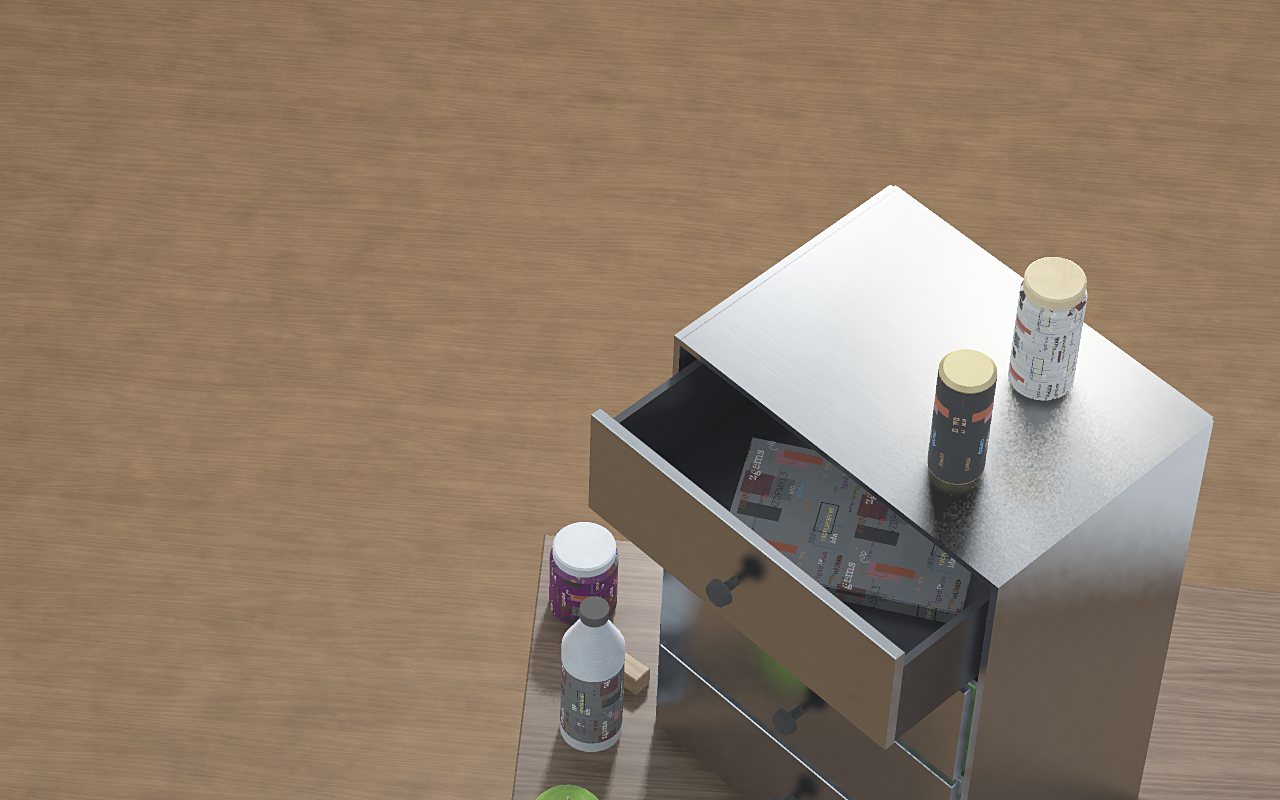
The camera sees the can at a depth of 3.64 m.
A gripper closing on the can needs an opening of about 0.05 m.
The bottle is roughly 0.06 m across.
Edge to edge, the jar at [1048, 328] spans 0.06 m.
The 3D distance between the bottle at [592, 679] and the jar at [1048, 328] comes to 0.70 m.
